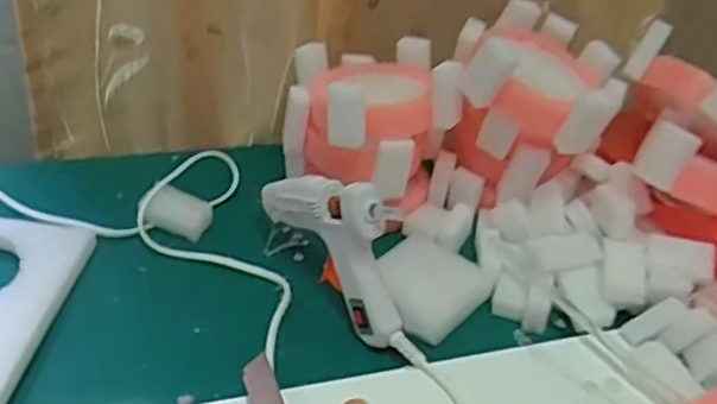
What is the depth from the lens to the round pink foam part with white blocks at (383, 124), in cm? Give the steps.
Edges: (284, 118), (460, 118)
True size across the view ≈ 13.9 cm
Size in the image = 460 - 284 = 176 px
Focal length ≈ 740 px
Distance = focal length × true size / size in the image = 740 × 13.9 / 176 = 58.4 cm
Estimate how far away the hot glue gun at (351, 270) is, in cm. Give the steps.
Edges: (285, 179), (424, 364)
True size across the view ≈ 15.4 cm
Size in the image = √((424 - 285)² + (364 - 179)²) = 231 px
Distance = focal length × true size / size in the image = 740 × 15.4 / 231 = 49.3 cm
